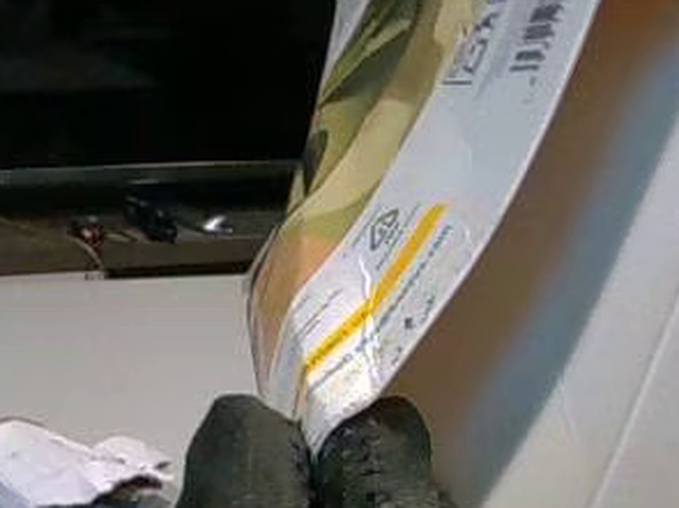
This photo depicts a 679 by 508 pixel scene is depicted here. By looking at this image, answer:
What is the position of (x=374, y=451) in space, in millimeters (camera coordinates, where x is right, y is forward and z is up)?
(3, 85, -18)

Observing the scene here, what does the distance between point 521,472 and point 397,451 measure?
3.2 centimetres

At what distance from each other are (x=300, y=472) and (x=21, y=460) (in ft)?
1.211

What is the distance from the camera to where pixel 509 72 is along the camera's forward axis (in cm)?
11.7

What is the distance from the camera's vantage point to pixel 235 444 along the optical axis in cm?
8.3

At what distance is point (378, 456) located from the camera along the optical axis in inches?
3.31

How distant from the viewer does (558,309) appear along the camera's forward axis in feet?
0.375

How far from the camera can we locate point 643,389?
0.343 ft

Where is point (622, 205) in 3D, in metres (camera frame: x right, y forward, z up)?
(0.033, 0.115, 0.005)

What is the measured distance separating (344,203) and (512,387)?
0.039 m

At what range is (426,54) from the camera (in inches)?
5.57

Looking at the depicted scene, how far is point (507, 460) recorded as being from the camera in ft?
0.370

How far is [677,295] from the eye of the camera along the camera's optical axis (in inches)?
4.18

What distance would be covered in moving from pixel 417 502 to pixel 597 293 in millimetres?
48

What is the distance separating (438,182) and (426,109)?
1.7cm

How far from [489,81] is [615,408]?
0.043 meters

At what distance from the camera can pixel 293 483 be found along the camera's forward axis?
7.8 cm

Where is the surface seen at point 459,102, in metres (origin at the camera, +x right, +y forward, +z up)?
(0.015, 0.125, 0.019)
